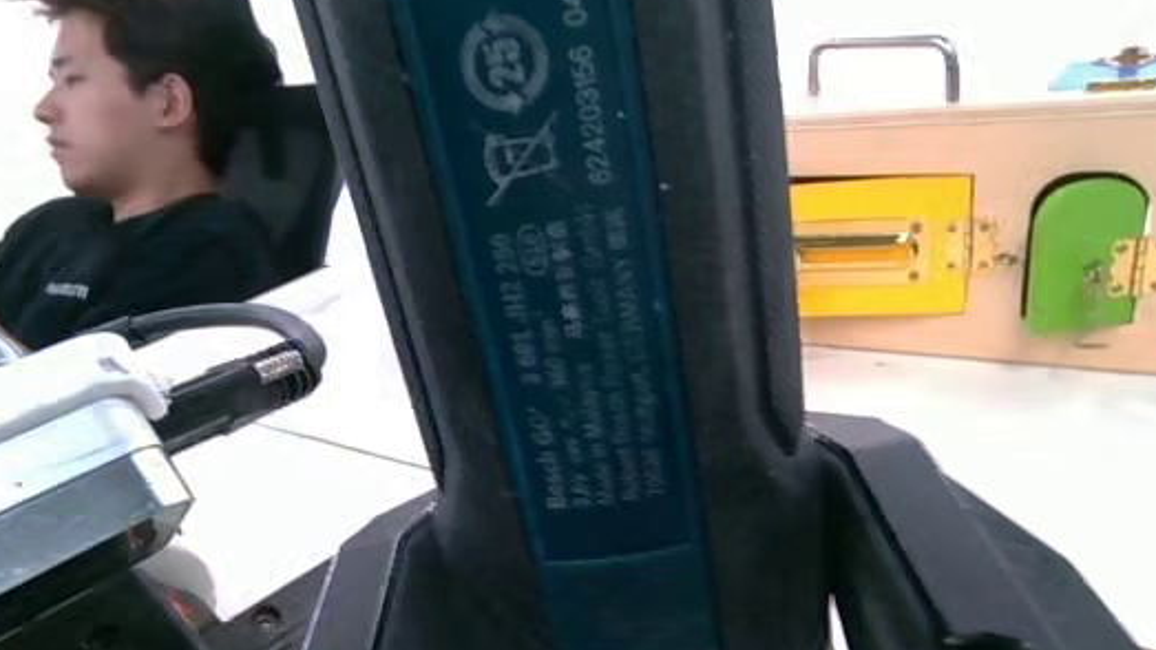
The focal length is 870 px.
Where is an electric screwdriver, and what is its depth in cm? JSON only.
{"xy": [549, 85], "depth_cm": 6.0}
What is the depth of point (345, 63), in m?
0.062
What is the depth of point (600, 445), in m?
0.068
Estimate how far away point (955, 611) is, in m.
0.060
